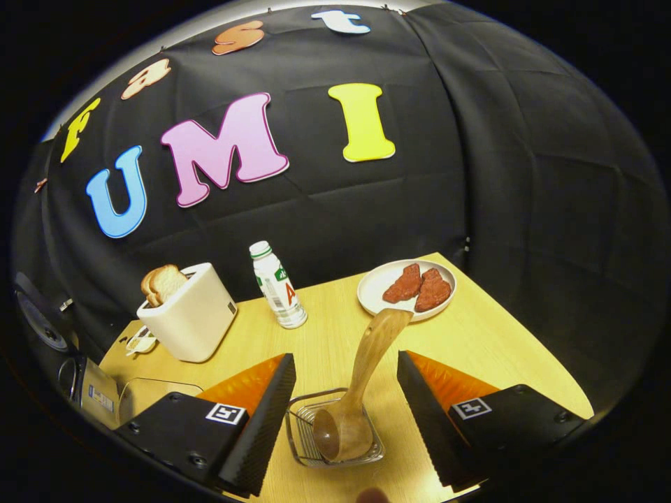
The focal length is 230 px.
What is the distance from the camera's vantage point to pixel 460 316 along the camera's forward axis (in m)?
0.339

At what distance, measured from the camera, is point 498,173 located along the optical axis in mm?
569

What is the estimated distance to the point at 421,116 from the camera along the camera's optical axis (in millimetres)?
581

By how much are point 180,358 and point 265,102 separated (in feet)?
2.586

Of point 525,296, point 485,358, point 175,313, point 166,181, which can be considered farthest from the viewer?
point 525,296

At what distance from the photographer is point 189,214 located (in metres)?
0.569

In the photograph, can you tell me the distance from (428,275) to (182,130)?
83.1cm

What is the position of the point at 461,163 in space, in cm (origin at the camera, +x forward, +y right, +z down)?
(66.3, 45.3, -36.5)

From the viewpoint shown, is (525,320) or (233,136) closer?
(233,136)

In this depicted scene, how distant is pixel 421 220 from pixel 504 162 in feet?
1.280

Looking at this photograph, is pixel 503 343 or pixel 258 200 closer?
pixel 503 343

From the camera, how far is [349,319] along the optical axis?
1.388 ft

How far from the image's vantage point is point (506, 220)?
1.982ft

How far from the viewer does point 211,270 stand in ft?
1.574

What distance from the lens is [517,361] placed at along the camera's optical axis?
0.201 m

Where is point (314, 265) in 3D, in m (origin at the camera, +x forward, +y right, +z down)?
(0.695, -0.064, 0.048)

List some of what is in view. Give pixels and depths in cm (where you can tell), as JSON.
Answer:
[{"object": "white toaster", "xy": [191, 322], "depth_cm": 35.9}, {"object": "small bottle", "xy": [276, 286], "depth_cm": 39.7}, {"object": "wooden spoon", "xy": [358, 381]}, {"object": "clear shallow container", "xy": [155, 395]}, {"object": "wooden table", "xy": [495, 336], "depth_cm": 26.4}, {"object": "wire chopstick holder", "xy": [300, 436]}]

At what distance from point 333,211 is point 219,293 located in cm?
40.5
